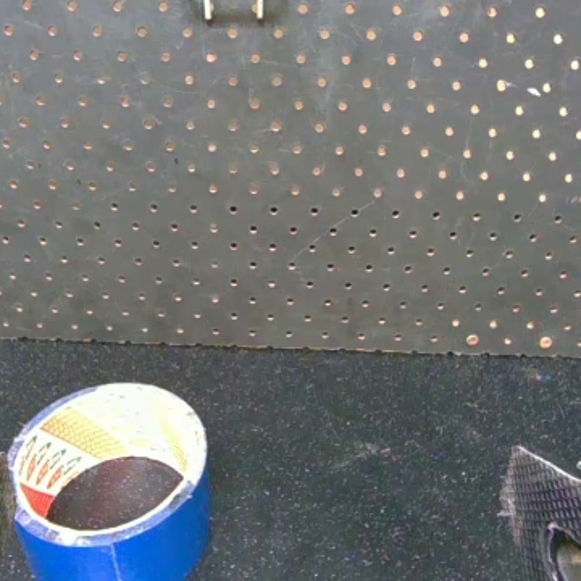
Compared with the fingertips, the tape roll sits off to the side by 8.5 cm left.
The gap between the jaw tips and the pegboard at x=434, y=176 is about 26.5 cm.
Looking down the gripper's axis, the fingertips are behind the tape roll by 14.0 cm.
